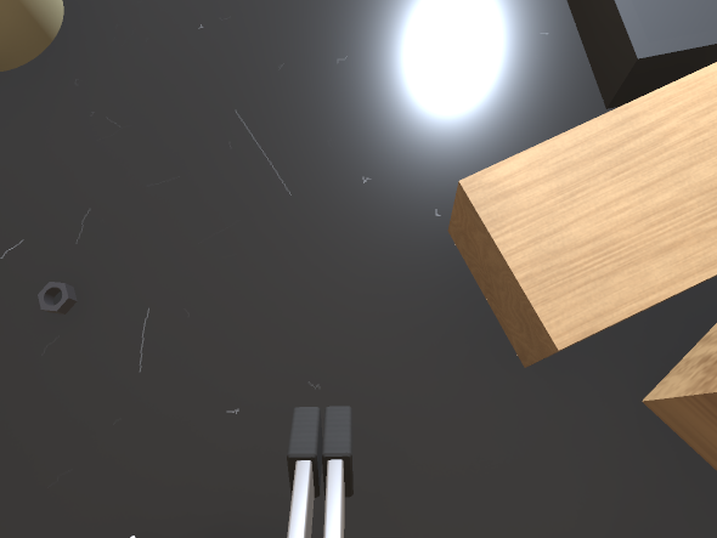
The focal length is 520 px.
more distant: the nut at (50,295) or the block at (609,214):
nut
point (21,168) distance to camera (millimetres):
193
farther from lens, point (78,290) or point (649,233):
point (78,290)
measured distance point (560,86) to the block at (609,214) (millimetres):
73
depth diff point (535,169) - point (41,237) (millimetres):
-47
